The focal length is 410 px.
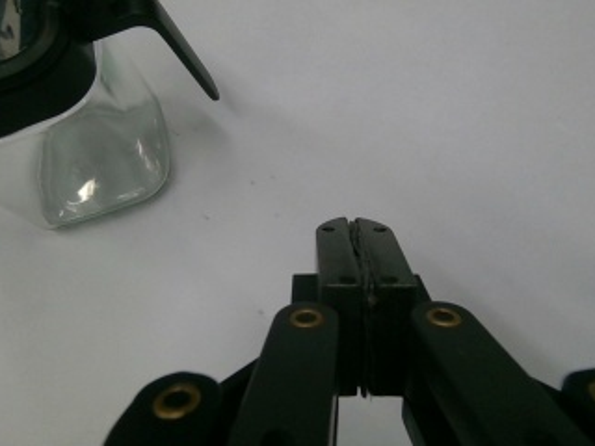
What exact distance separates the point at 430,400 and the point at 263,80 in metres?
0.195

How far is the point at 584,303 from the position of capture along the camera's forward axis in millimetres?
153

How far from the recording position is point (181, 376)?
0.199ft

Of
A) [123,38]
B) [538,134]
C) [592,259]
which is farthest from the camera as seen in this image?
[123,38]

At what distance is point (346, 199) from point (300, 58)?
0.305 ft

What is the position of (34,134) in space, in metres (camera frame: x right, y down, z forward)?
(-0.146, -0.049, 0.230)

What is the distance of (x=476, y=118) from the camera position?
19.4 centimetres

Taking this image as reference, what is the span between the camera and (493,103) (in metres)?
0.196

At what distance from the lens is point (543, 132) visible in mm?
186

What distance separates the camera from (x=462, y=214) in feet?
0.574

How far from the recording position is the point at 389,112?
20.2 cm

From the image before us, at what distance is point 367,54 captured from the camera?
220mm

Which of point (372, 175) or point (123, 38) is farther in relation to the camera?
point (123, 38)

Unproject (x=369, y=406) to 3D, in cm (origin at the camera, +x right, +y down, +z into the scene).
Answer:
(2.7, 6.9, 15.0)

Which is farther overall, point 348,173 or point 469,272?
point 348,173

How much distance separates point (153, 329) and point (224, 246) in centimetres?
4.6

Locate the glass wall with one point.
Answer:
(105, 158)
